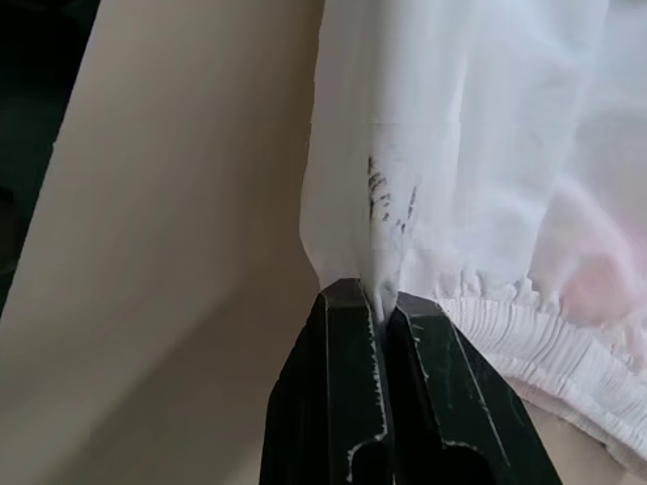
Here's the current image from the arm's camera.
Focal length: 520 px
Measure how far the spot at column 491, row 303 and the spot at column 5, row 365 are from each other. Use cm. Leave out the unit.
10.9
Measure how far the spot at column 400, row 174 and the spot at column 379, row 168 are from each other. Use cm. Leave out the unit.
0.3
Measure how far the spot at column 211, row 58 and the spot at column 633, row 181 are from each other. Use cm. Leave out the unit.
12.7
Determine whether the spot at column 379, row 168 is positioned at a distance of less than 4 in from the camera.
Yes.
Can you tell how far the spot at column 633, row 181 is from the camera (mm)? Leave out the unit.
155
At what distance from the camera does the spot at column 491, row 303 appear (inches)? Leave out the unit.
4.9
